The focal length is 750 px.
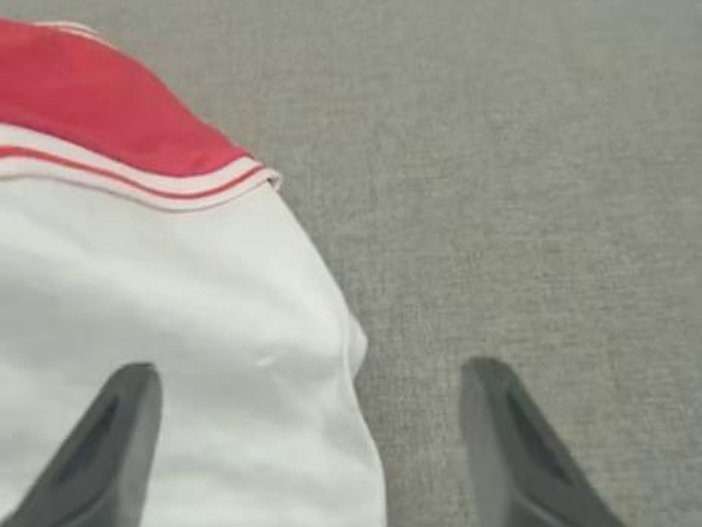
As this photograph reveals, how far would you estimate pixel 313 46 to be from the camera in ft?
0.835

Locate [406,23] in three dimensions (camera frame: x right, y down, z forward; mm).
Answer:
(18, -81, 259)

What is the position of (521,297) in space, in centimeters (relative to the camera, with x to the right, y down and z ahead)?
(3.9, 0.8, 17.5)

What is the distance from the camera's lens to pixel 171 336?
0.465 feet

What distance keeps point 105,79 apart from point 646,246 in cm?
13.6

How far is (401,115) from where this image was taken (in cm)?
22.4

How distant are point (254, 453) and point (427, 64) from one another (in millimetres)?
146

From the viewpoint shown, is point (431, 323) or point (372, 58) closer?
point (431, 323)

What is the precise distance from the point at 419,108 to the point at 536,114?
33mm

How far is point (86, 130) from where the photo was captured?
0.172 meters

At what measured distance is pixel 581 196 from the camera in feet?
0.640

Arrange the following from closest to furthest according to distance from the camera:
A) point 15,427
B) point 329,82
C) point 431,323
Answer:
1. point 15,427
2. point 431,323
3. point 329,82

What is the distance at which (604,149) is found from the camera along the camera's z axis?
20.7 cm

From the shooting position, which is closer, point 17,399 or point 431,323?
point 17,399

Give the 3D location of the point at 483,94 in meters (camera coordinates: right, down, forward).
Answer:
(0.038, -0.050, 0.227)

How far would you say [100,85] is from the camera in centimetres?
17.9

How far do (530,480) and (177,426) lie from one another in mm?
83

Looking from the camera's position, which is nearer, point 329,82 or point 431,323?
point 431,323

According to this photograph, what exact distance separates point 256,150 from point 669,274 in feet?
0.376

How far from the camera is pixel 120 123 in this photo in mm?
177

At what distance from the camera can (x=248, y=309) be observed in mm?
146

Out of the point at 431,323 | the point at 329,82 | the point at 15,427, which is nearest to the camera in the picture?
the point at 15,427

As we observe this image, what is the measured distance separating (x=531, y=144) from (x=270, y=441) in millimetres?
115
